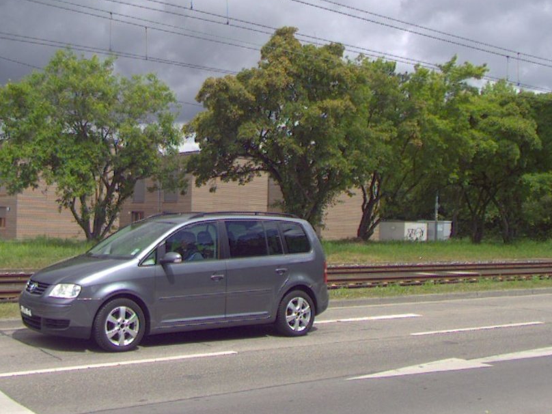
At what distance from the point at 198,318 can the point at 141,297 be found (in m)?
0.92

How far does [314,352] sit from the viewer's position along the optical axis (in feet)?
25.7

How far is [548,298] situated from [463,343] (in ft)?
20.1

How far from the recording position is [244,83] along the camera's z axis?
2546cm

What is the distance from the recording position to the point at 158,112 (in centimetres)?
2350

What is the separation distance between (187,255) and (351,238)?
2044 cm

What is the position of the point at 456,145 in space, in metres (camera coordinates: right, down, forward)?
(8.14, -2.72, 33.64)

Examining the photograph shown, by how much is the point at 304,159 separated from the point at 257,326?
1832cm

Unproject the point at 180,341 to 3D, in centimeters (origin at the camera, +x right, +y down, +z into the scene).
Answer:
(-120, 160, 827)

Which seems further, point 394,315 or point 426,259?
point 426,259

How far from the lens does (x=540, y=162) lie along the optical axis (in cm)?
3586

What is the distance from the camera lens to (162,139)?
80.6 ft

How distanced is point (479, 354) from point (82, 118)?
713 inches

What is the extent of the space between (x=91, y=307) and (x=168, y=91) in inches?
696

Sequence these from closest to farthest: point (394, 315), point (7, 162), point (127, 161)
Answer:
point (394, 315)
point (7, 162)
point (127, 161)

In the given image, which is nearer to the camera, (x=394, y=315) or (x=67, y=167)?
(x=394, y=315)

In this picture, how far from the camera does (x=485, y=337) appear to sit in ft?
31.1

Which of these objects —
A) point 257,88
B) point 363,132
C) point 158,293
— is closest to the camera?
point 158,293

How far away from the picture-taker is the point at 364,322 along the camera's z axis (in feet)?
34.0

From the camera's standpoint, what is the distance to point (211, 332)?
8939 millimetres

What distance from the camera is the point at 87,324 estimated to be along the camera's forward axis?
7431 mm

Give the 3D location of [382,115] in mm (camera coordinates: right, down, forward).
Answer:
(3962, -3366, 27296)

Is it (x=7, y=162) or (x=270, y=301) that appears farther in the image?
(x=7, y=162)
